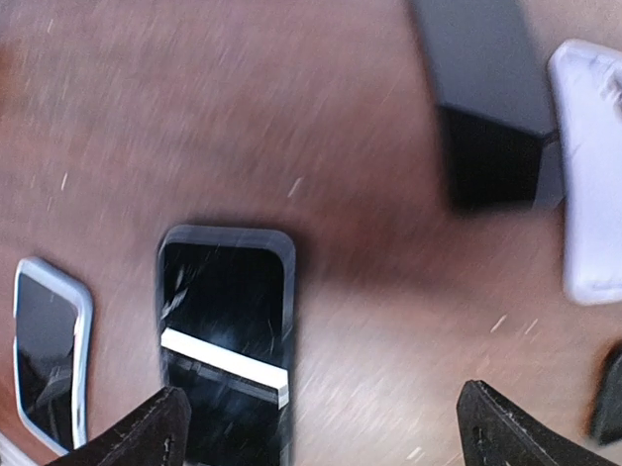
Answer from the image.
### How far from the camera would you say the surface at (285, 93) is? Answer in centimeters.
16.8 cm

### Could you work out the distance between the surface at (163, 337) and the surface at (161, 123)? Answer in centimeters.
12.2 cm

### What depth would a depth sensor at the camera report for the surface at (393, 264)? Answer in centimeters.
16.3 cm

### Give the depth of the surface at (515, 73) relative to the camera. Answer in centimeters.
15.2 cm

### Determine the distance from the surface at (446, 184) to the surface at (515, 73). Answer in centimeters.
8.2 cm

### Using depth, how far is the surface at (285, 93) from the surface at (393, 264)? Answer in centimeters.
10.5 cm

